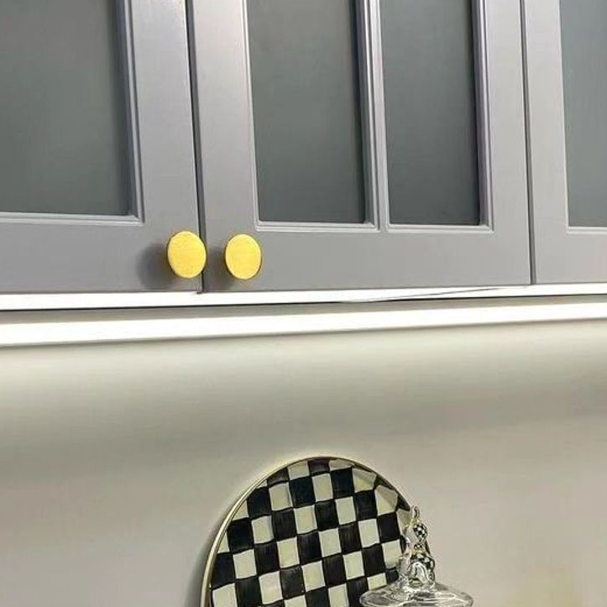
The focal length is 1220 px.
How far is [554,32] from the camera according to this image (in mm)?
1448

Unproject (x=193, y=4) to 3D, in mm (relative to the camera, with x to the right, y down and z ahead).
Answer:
(-100, -270, 1136)

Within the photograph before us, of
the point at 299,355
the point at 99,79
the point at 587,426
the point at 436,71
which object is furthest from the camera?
the point at 587,426

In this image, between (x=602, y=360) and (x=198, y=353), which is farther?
(x=602, y=360)

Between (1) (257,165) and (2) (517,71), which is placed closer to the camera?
(1) (257,165)

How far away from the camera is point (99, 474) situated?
1409 mm

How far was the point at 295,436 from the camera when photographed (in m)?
1.60

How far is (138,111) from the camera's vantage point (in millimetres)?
1090

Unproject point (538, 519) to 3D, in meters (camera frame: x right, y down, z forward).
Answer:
(0.36, 0.33, 1.86)

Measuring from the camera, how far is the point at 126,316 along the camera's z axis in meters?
1.39

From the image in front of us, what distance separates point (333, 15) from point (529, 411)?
32.0 inches

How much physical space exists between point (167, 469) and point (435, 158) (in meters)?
0.49

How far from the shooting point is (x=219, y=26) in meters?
1.15

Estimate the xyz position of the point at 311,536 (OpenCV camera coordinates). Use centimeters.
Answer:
(1, 31, 158)

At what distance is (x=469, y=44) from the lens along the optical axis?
4.53 ft

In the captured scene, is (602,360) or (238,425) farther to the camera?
(602,360)

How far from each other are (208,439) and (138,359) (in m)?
0.14

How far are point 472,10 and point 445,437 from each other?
25.1 inches

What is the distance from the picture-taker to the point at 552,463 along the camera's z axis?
189 centimetres

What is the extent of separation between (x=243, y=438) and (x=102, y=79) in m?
0.60

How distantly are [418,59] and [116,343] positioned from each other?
474mm

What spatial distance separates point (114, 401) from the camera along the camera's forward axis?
4.69ft

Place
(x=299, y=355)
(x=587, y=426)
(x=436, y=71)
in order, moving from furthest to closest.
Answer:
(x=587, y=426)
(x=299, y=355)
(x=436, y=71)
